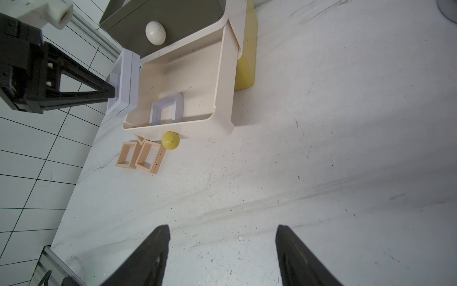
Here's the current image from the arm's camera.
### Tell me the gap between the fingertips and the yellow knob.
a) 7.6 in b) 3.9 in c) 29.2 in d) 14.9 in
a

